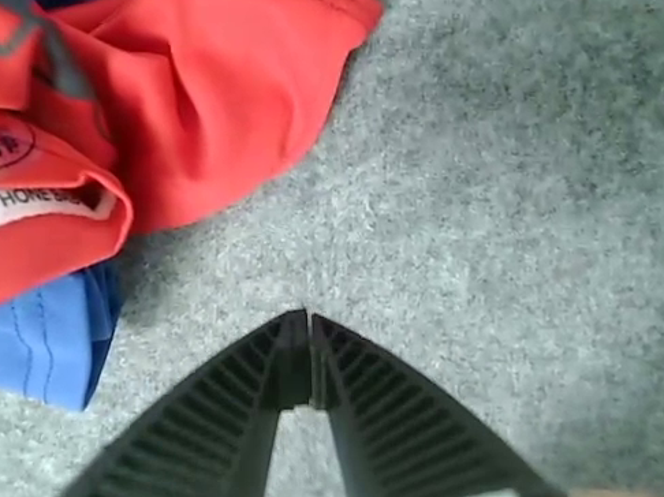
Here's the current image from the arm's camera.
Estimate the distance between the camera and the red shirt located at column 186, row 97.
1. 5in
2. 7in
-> 2
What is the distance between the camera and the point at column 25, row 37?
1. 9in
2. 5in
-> 2
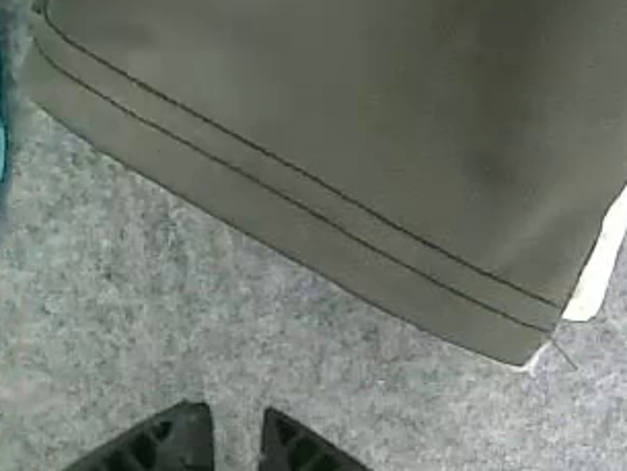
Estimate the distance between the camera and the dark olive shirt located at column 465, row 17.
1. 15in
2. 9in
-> 2
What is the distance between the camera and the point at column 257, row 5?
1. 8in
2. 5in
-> 1
